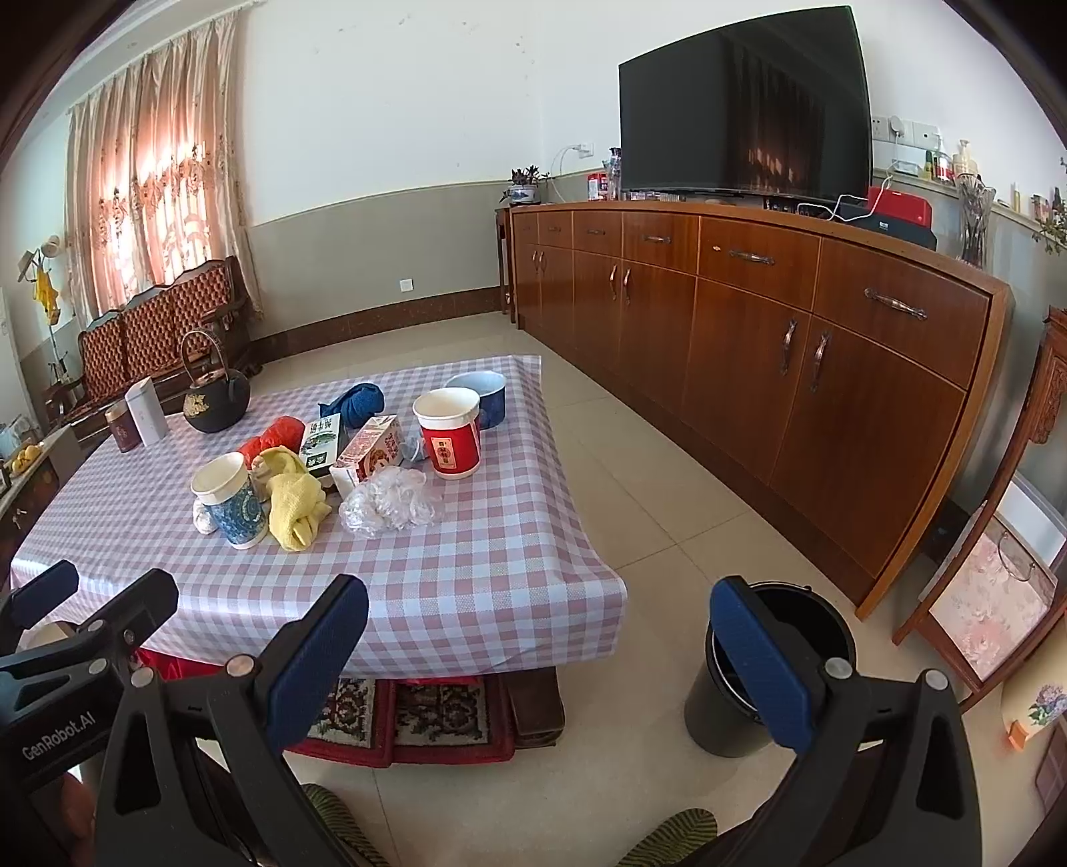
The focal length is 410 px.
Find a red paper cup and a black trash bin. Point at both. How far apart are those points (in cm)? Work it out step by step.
Red paper cup: at (446, 413), depth ≈ 42.2 cm
Black trash bin: at (724, 723), depth ≈ 44.7 cm
Offset across the image ≈ 55.6 cm
Depth offset = 44.7 - 42.2 = 2.5 cm
Straight-line distance = sqrt(offset across the image^2 + depth offset^2) = sqrt(55.6^2 + 2.5^2) = 55.7 cm
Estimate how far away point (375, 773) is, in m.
0.503
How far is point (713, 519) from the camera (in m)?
1.005
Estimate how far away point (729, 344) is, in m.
0.948
